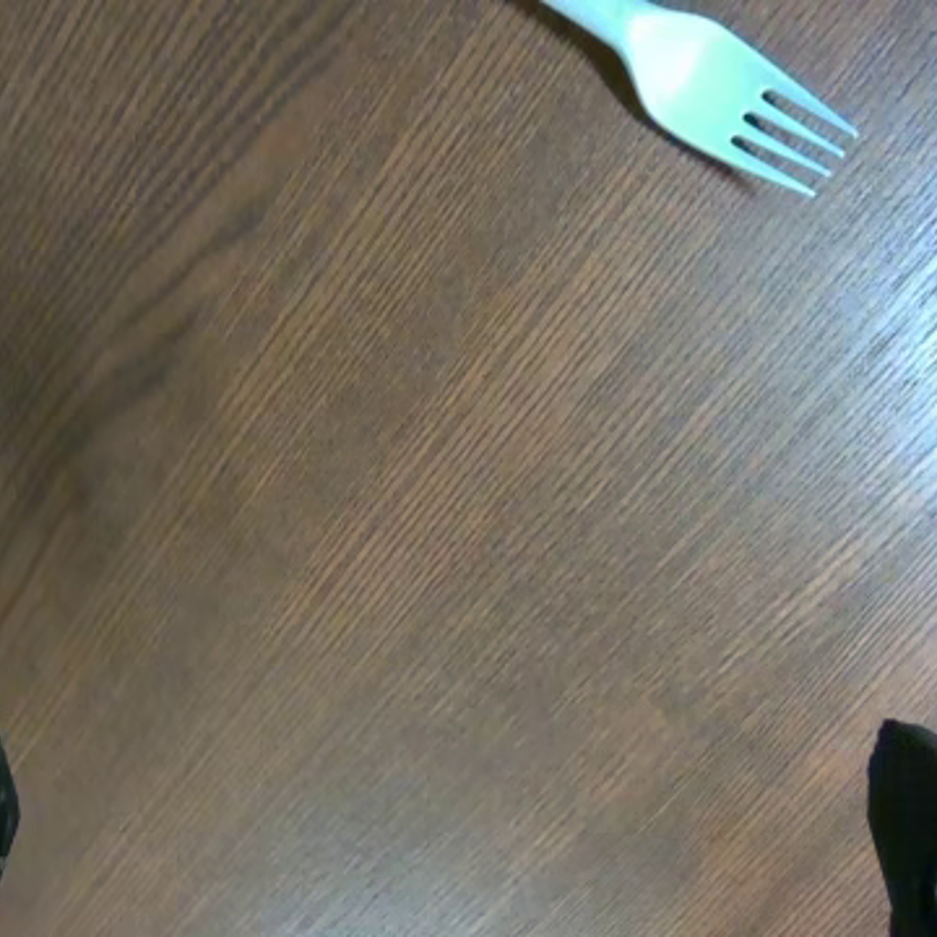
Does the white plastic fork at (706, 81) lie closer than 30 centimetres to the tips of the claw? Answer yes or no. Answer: yes
